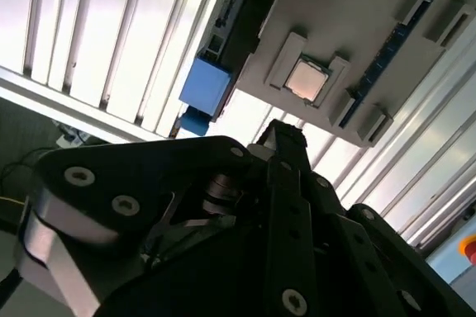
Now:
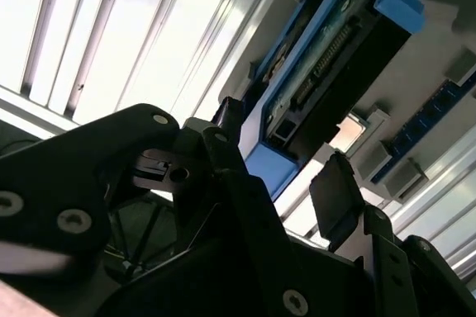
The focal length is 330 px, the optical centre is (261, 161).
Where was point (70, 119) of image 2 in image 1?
[68, 94]
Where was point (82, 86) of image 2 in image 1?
[75, 64]
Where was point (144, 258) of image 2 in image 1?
[162, 251]
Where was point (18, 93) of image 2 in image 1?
[21, 74]
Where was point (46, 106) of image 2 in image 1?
[46, 85]
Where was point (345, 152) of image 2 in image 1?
[312, 101]
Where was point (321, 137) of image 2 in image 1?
[246, 49]
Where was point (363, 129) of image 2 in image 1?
[326, 77]
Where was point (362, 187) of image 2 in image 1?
[334, 137]
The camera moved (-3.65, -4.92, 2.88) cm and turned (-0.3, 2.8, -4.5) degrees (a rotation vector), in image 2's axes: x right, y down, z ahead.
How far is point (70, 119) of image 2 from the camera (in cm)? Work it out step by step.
In image 1: (68, 94)
Lens distortion: small
With the camera's turn undone = (68, 94) rotated by (0.3, -2.8, 4.5) degrees = (52, 74)
Parallax in y = 74 - 119 = -45 px
Pixels from centre = 74 - 161 = -87 px
Depth = (focal length * move down - pixels from centre * move ahead) / parallax = (330 * (-4.92) - (-87) * 2.88) / (-45) = (-1623.6 - (-250.56)) / (-45) = -1373.04 / (-45) = 30.5 cm
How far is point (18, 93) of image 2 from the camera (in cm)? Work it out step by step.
In image 1: (21, 74)
Lens distortion: small
With the camera's turn undone = (21, 74) rotated by (0.3, -2.8, 4.5) degrees = (3, 49)
Parallax in y = 49 - 93 = -44 px
Pixels from centre = 49 - 161 = -112 px
Depth = (focal length * move down - pixels from centre * move ahead) / parallax = (330 * (-4.92) - (-112) * 2.88) / (-44) = (-1623.6 - (-322.56)) / (-44) = -1301.04 / (-44) = 29.6 cm
